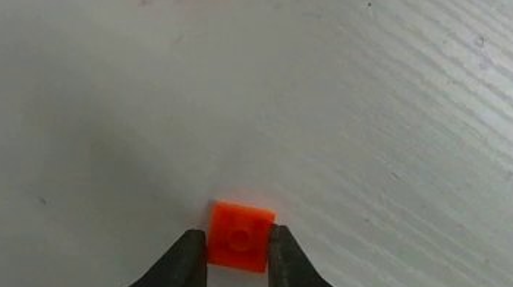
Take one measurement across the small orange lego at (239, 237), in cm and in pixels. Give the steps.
Real span ~ 1.6 cm
Endpoints: (234, 267), (245, 206)
Apparent span = sqrt((245 - 234)**2 + (267 - 206)**2) = 62 px
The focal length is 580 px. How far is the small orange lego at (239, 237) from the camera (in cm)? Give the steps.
Distance = focal length * real span / apparent span = 580 * 1.6 / 62 = 15.0 cm
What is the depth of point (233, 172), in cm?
15.1
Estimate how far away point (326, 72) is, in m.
0.147
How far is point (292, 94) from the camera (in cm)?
14.8
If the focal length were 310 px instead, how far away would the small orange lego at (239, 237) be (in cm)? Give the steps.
Distance = focal length * real span / apparent span = 310 * 1.6 / 62 = 8.0 cm
